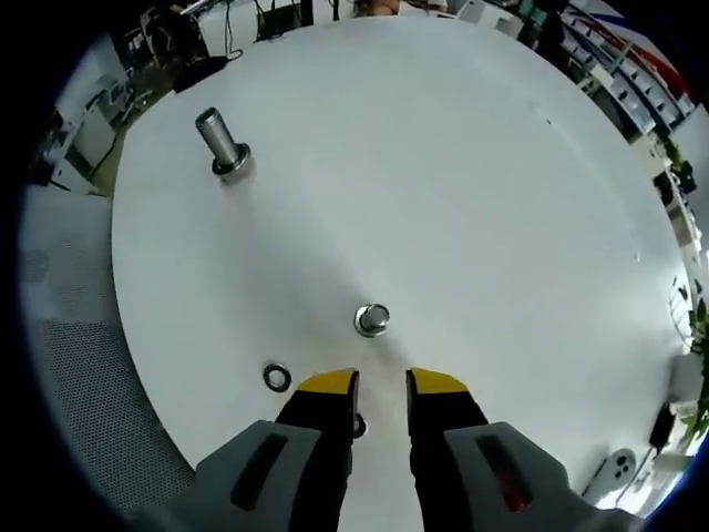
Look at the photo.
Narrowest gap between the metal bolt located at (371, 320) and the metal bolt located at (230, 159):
0.130 meters
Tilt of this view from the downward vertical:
16 deg
